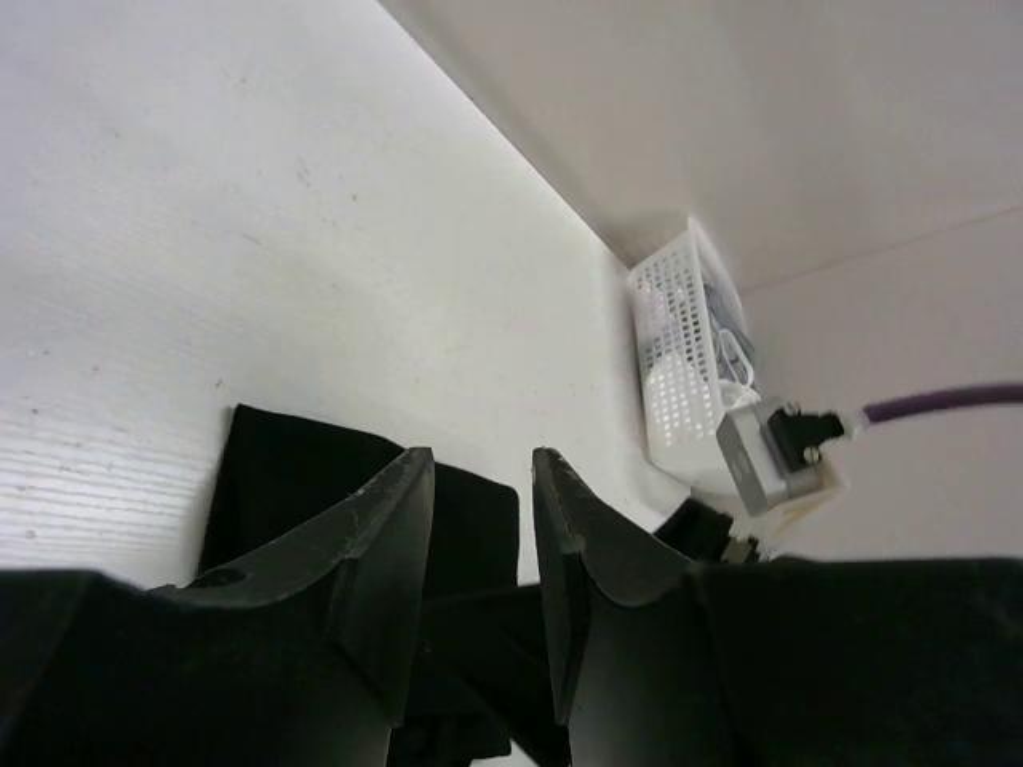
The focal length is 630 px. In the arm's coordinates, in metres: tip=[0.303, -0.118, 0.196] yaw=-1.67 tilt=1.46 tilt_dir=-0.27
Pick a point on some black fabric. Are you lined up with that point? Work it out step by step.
Black fabric: at (290, 467)
Spot straight below the gripper: (102, 561)
Gap right in the image ≈ 0.071 m
Gap up in the image ≈ 0.059 m
Image right, in the arm's axes = (cos(yaw), sin(yaw)) = (cos(-1.67), sin(-1.67)) = (-0.099, -0.995)
Image up, in the arm's axes = (-sin(yaw), cos(yaw)) = (0.995, -0.099)
Move = gap right * image right + gap up * image up = 0.071 * (-0.099, -0.995) + 0.059 * (0.995, -0.099) = (0.052, -0.076) m
Goal = tip + move = (0.303, -0.118) + (0.052, -0.076) = (0.355, -0.194) m
Distance to move = sqrt(0.052^2 + (-0.076)^2) = 0.092 m
Lined up (within 0.02 m)? 0.092 >= 0.02, so no
